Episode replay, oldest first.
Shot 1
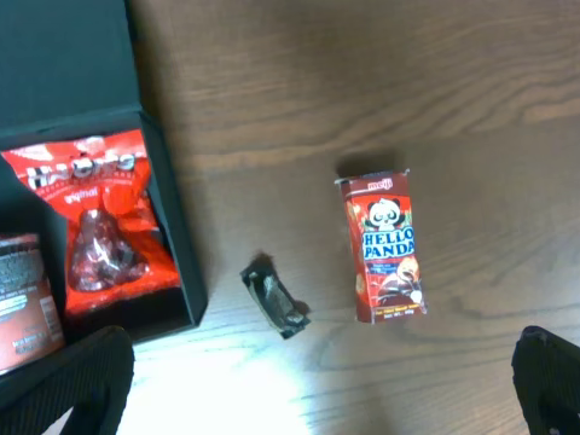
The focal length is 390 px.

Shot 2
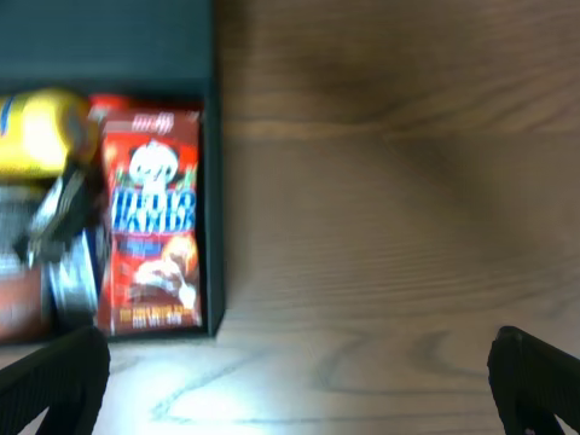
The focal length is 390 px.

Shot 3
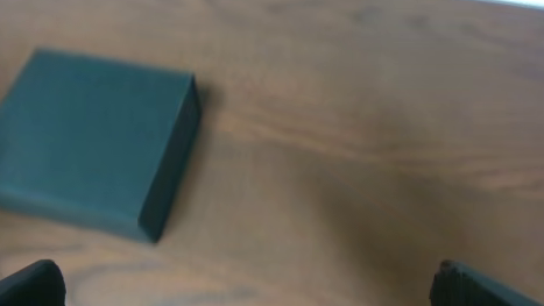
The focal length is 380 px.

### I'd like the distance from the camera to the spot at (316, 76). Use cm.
About 54.1 centimetres

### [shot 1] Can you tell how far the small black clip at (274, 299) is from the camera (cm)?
About 39.3 centimetres

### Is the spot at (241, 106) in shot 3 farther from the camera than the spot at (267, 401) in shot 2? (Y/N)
Y

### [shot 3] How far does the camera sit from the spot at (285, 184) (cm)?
About 45.7 centimetres

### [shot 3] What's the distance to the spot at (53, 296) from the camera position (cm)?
About 8.8 centimetres

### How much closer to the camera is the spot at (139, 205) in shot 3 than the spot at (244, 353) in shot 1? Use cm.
6.1 centimetres

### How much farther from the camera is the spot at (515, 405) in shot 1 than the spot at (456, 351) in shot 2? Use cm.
8.4 centimetres

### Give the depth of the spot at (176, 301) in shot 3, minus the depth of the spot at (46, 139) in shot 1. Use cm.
5.8 centimetres

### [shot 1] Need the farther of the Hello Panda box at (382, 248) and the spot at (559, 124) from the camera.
The spot at (559, 124)

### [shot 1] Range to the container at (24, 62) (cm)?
About 32.7 centimetres

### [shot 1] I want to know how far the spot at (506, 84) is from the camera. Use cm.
About 43.2 centimetres

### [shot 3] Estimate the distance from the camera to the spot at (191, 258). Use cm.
About 40.8 centimetres

